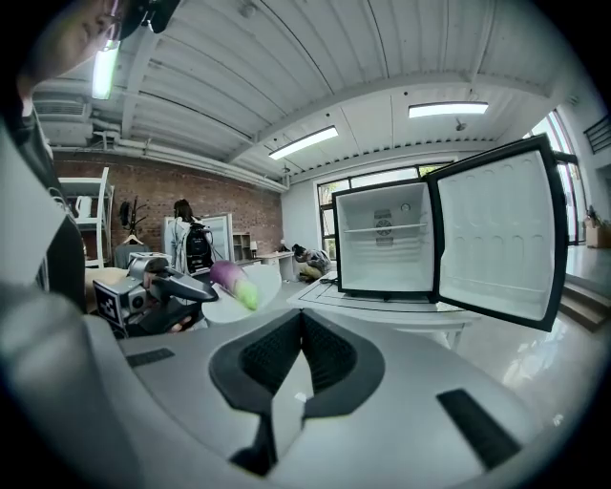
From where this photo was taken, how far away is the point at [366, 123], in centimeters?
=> 193.0 centimeters.
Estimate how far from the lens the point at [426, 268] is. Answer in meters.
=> 0.518 meters.
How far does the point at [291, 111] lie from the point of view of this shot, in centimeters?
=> 167.4 centimeters.
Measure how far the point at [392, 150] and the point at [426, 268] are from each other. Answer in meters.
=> 3.340 meters.
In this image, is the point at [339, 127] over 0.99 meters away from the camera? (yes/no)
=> Yes.
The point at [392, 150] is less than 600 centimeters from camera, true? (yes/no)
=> Yes.
